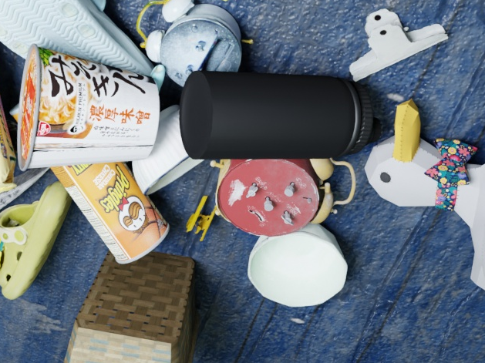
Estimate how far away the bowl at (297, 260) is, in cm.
86.0
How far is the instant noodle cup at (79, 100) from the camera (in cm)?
70.3
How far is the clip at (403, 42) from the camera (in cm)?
71.7
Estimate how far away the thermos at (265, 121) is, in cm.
71.3
